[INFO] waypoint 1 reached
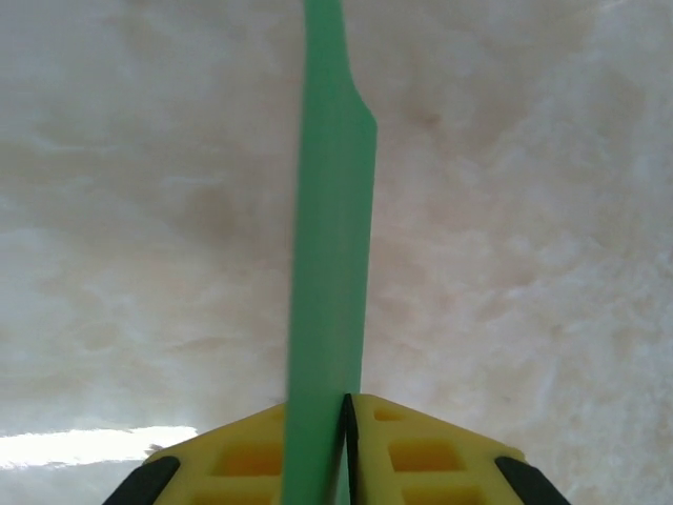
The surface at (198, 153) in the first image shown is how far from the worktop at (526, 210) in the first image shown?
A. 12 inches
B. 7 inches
B
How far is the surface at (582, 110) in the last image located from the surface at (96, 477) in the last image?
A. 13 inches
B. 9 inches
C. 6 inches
A
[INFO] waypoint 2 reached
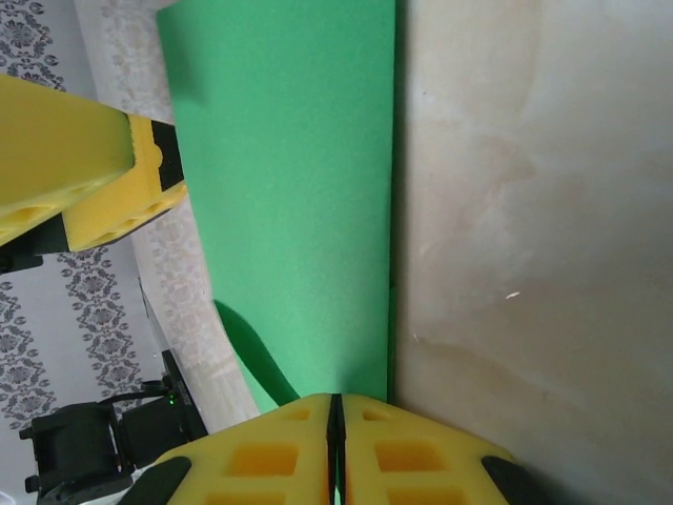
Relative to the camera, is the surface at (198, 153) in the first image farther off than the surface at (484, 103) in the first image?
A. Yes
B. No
B
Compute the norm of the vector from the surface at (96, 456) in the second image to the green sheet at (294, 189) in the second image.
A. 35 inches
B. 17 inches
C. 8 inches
B
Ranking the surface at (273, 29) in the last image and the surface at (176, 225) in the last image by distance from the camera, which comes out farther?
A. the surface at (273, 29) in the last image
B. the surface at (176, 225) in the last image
B
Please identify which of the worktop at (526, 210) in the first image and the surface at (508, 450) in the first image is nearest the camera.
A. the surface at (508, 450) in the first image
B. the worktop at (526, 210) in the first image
A
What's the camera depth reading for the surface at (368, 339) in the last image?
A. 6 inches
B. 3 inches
B
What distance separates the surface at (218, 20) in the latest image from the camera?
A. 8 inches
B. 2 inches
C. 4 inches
C
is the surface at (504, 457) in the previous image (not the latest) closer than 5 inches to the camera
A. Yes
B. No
A
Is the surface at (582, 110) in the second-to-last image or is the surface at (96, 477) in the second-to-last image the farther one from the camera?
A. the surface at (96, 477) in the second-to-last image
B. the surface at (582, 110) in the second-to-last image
B
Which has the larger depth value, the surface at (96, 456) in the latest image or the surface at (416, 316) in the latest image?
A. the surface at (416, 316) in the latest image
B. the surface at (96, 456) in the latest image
B
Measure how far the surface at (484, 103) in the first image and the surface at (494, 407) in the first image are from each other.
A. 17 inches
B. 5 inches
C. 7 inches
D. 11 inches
C
